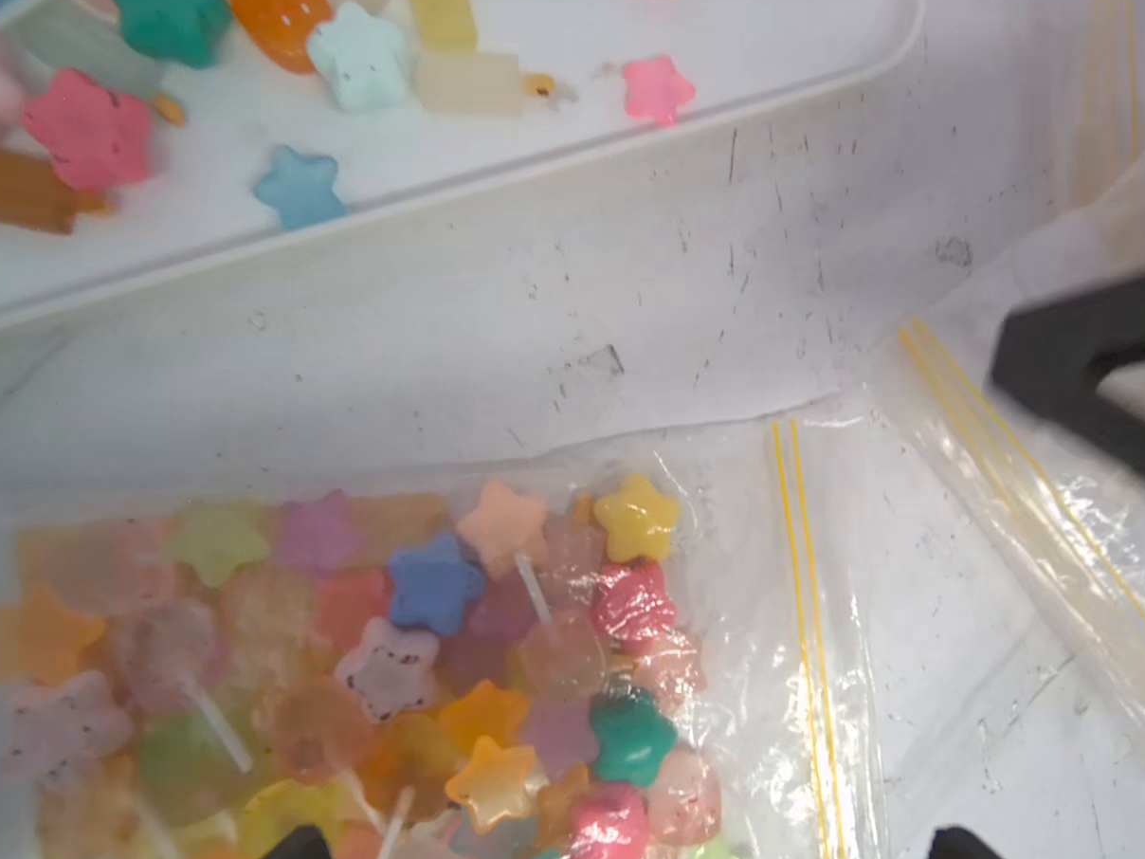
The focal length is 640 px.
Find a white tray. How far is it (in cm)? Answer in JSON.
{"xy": [790, 19], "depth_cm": 20.3}
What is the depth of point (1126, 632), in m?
0.224
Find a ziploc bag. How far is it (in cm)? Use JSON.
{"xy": [575, 758], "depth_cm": 16.5}
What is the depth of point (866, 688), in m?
0.197
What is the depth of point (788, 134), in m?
0.204
